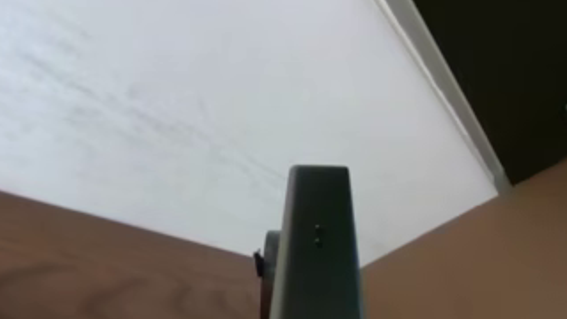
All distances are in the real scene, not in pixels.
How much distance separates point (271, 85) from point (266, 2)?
10.1 cm

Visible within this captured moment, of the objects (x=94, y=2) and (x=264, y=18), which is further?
(x=264, y=18)

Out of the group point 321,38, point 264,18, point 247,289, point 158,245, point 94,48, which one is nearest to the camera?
point 94,48

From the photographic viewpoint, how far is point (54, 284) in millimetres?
507

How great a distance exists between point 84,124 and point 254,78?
0.14 metres

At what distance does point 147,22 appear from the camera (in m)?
0.41

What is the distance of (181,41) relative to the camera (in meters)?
0.43

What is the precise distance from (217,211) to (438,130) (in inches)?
11.51

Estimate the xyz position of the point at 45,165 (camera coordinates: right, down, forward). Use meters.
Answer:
(-0.205, 0.006, 0.504)

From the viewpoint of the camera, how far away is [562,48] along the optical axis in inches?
32.32

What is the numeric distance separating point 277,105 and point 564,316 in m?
0.66

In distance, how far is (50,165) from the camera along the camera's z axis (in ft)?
1.66

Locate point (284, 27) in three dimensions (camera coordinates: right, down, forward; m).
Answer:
(0.001, -0.104, 0.459)

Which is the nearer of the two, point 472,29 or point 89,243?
point 89,243

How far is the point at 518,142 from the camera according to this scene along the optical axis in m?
1.01

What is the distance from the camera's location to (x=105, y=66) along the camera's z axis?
0.43 m

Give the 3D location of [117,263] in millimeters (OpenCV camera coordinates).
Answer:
(-170, 107, 597)

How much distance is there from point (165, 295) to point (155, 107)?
250mm

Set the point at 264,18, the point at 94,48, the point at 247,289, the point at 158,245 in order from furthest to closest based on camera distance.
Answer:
the point at 247,289
the point at 158,245
the point at 264,18
the point at 94,48

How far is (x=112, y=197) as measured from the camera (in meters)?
0.59

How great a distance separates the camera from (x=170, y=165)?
573 millimetres

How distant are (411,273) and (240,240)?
410 millimetres

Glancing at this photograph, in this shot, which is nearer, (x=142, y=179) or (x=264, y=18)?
(x=264, y=18)
